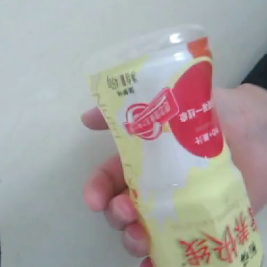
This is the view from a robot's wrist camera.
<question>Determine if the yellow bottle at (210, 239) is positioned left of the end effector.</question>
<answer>No</answer>
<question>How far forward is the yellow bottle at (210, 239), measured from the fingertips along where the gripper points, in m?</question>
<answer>0.009</answer>
